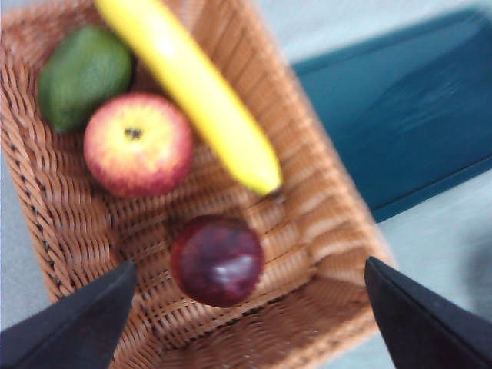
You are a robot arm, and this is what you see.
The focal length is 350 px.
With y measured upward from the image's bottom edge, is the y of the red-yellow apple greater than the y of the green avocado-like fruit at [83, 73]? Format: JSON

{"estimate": "no"}

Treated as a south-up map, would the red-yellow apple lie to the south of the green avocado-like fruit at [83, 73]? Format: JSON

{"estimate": "no"}

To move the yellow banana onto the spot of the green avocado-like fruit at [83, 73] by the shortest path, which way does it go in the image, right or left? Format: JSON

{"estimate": "left"}

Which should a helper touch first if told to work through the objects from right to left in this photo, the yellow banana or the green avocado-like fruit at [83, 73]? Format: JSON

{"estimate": "the yellow banana"}

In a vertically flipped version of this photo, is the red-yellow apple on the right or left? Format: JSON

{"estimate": "left"}

